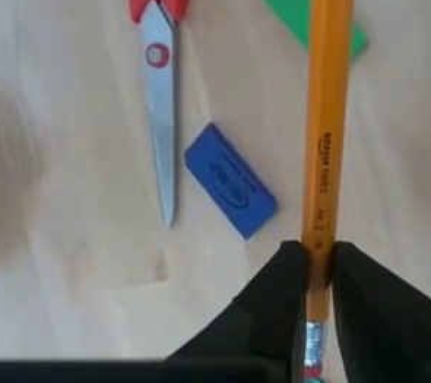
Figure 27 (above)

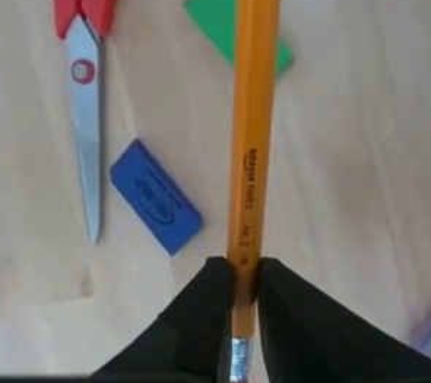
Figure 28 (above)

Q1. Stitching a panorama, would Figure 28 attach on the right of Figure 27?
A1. Yes

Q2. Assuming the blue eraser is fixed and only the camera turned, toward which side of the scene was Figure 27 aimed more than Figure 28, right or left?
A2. Left

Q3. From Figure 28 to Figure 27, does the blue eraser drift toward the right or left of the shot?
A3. Right

